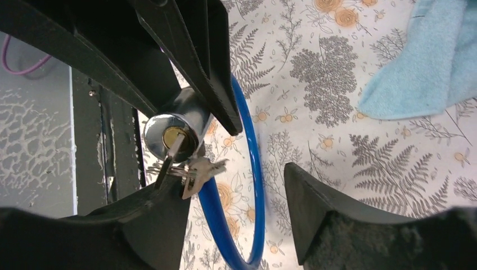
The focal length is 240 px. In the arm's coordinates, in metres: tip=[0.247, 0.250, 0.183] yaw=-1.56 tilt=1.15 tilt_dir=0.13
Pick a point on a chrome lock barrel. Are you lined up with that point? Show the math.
Chrome lock barrel: at (184, 120)
Going straight down, the gripper lands at: (277, 185)
Gap right in the picture ≈ -0.007 m
Gap up in the picture ≈ 0.012 m
Picture right, in the arm's axes = (cos(yaw), sin(yaw)) = (cos(-1.56), sin(-1.56)) = (0.011, -1.000)
Picture up, in the arm's axes = (-sin(yaw), cos(yaw)) = (1.000, 0.011)
Move = gap right × picture right + gap up × picture up = -0.007 × (0.011, -1.000) + 0.012 × (1.000, 0.011) = (0.012, 0.007) m
New position = tip + move = (0.247, 0.250) + (0.012, 0.007) = (0.259, 0.257) m
Length of the move = √(0.012² + 0.007²) = 0.014 m
Lined up (within 0.02 m)? 0.014 < 0.02, so yes
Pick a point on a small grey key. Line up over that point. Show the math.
Small grey key: at (201, 168)
Going straight down, the gripper lands at: (277, 185)
Gap right in the picture ≈ -0.010 m
Gap up in the picture ≈ -0.004 m
Picture right, in the arm's axes = (cos(yaw), sin(yaw)) = (cos(-1.56), sin(-1.56)) = (0.011, -1.000)
Picture up, in the arm's axes = (-sin(yaw), cos(yaw)) = (1.000, 0.011)
Move = gap right × picture right + gap up × picture up = -0.010 × (0.011, -1.000) + (-0.004) × (1.000, 0.011) = (-0.004, 0.010) m
New position = tip + move = (0.247, 0.250) + (-0.004, 0.010) = (0.243, 0.260) m
Length of the move = √((-0.004)² + 0.010²) = 0.011 m
Lined up before moving (within 0.02 m)? 0.011 < 0.02, so yes
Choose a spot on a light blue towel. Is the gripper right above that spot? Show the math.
Light blue towel: at (426, 81)
Going straight down, the gripper lands at: (277, 185)
Gap right in the picture ≈ 0.172 m
Gap up in the picture ≈ 0.105 m
Picture right, in the arm's axes = (cos(yaw), sin(yaw)) = (cos(-1.56), sin(-1.56)) = (0.011, -1.000)
Picture up, in the arm's axes = (-sin(yaw), cos(yaw)) = (1.000, 0.011)
Move = gap right × picture right + gap up × picture up = 0.172 × (0.011, -1.000) + 0.105 × (1.000, 0.011) = (0.107, -0.171) m
New position = tip + move = (0.247, 0.250) + (0.107, -0.171) = (0.354, 0.079) m
Length of the move = √(0.107² + (-0.171)²) = 0.202 m
Lined up (within 0.02 m)? 0.202 ≥ 0.02, so no
